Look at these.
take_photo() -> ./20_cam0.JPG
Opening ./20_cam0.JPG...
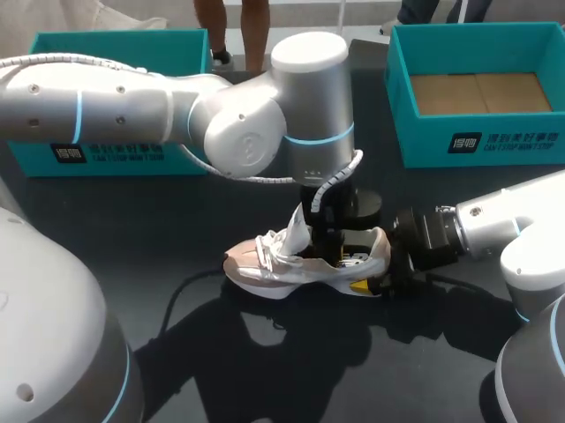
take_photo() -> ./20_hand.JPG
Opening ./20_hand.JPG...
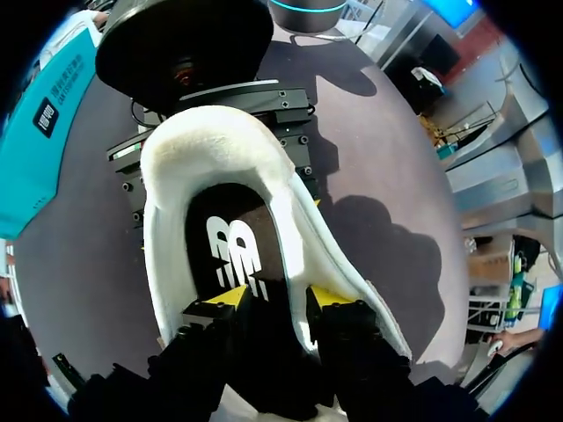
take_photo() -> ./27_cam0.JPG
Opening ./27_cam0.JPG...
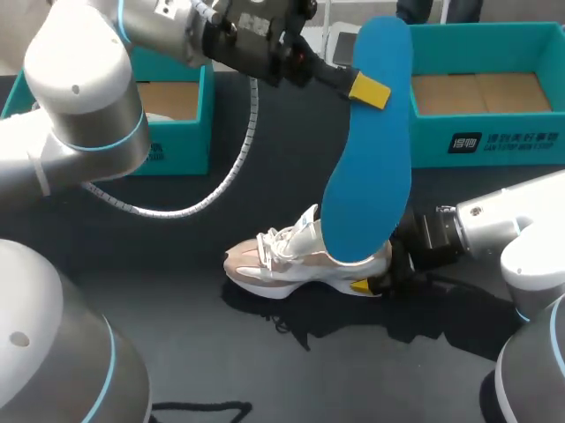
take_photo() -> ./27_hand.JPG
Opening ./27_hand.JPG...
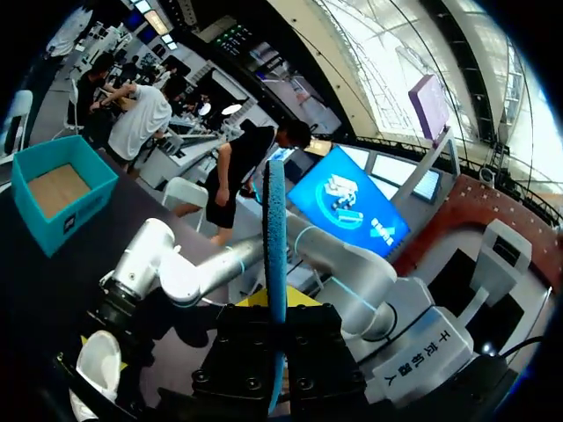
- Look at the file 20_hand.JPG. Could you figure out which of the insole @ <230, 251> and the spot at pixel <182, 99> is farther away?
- The insole @ <230, 251>.
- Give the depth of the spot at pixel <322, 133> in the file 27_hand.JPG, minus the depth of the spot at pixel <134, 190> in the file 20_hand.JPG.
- 6101 mm.
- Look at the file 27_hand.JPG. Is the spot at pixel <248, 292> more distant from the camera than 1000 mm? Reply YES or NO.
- YES.
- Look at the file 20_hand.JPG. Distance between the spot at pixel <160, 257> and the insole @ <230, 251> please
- 46 mm.
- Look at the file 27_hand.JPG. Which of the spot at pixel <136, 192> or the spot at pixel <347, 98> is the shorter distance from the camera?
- The spot at pixel <136, 192>.
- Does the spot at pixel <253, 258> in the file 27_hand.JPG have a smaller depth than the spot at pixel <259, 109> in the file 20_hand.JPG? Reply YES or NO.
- NO.
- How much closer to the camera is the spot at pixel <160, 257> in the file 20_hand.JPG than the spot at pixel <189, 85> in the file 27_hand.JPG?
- 4209 mm.
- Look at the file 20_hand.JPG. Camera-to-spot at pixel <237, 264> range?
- 108 mm.
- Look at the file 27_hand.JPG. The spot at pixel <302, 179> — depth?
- 1562 mm.
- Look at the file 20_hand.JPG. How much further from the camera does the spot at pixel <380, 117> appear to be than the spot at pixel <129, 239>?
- 98 mm.
